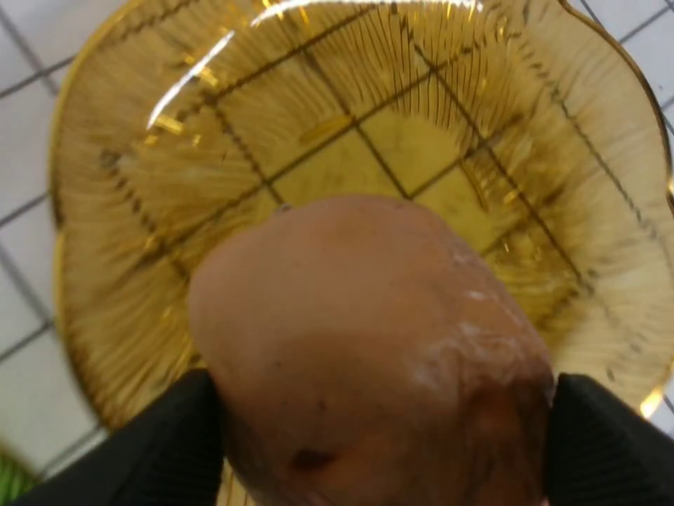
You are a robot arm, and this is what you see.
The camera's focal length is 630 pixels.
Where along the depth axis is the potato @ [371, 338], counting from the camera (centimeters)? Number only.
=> 9.9
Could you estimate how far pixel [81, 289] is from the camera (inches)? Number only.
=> 8.2
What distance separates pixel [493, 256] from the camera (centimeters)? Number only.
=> 28.5
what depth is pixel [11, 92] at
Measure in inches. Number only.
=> 9.9
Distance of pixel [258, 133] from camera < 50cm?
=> Yes.
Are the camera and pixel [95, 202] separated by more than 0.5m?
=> No.
